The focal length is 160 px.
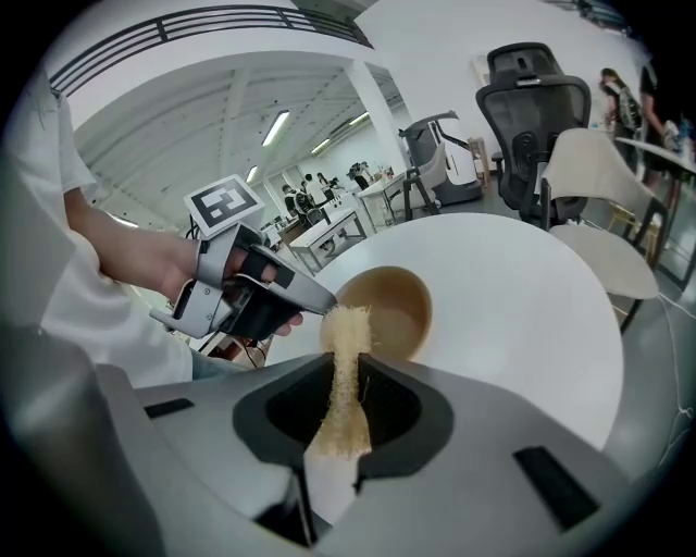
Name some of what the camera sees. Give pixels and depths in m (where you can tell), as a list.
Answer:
- table (522, 317)
- scrubber (345, 332): 0.112 m

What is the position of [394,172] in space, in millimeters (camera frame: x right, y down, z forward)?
(692, -1618, 2271)

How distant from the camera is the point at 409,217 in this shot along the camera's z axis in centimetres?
116.9

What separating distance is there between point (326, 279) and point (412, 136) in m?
2.045

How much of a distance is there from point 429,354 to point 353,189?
5.378 metres

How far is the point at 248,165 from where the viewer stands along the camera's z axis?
3.653 meters

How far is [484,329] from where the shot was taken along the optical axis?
0.455 ft

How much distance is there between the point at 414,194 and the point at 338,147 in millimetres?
4470

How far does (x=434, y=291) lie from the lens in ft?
0.692

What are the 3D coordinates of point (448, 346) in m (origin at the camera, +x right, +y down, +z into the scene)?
(0.103, 0.074, 0.148)

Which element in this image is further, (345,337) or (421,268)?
(421,268)

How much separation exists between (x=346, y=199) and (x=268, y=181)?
2645mm

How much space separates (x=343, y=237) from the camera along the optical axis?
2.133 metres

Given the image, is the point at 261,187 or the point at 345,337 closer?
the point at 345,337

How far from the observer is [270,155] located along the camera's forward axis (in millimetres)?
3815

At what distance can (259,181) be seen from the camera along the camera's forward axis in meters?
4.418

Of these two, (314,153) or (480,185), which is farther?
(314,153)

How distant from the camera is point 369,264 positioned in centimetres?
33.4
